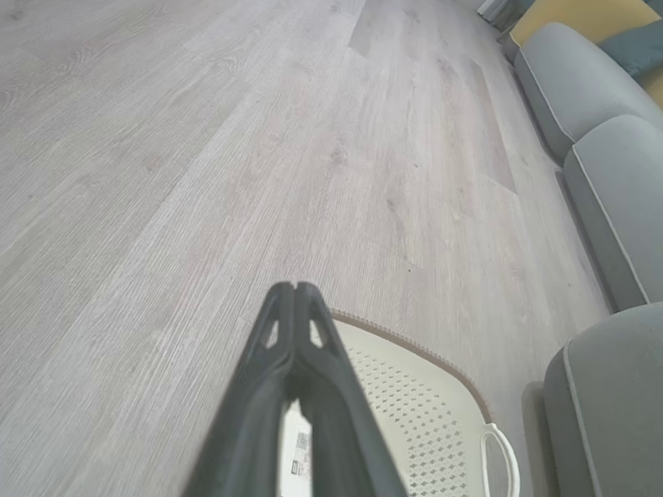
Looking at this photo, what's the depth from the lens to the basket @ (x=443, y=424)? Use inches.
Its depth is about 22.6 inches.
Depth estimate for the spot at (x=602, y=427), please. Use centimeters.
The camera is 64.8 centimeters from the spot at (x=602, y=427).
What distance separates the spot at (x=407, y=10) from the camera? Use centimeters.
Approximately 232.2 centimeters.
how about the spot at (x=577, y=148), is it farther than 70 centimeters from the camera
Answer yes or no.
yes
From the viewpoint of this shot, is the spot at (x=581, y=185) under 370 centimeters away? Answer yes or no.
yes
